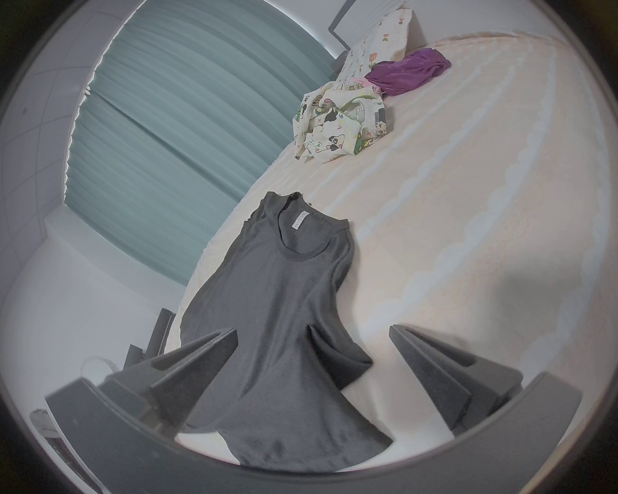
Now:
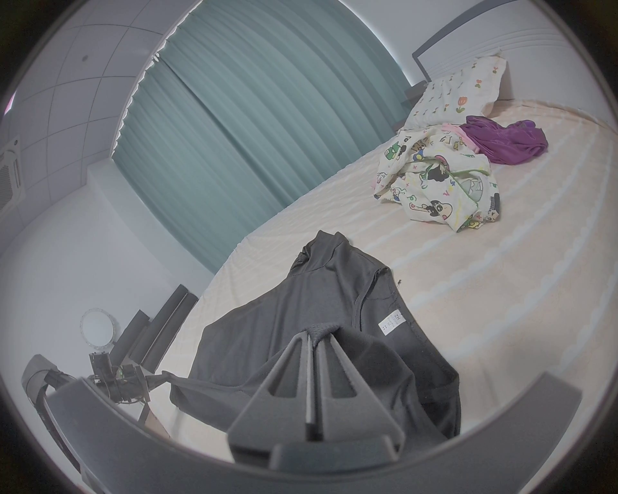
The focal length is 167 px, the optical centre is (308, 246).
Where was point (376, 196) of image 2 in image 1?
[297, 157]
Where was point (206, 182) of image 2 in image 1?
[158, 199]
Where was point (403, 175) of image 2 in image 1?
[311, 130]
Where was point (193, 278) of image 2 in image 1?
[171, 297]
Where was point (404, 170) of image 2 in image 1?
[312, 126]
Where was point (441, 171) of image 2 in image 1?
[334, 112]
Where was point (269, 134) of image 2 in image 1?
[208, 135]
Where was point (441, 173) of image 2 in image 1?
[334, 114]
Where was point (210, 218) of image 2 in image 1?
[172, 234]
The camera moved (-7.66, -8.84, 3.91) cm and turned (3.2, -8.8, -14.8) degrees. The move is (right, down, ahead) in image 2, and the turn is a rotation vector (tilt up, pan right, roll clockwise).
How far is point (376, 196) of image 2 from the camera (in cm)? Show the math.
Same point in image 1: (297, 157)
Lens distortion: too large to triangulate
Depth by eye ≈ 40.4 cm
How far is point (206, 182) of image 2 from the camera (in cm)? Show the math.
Same point in image 1: (158, 199)
Lens distortion: too large to triangulate
Depth by eye ≈ 159.5 cm
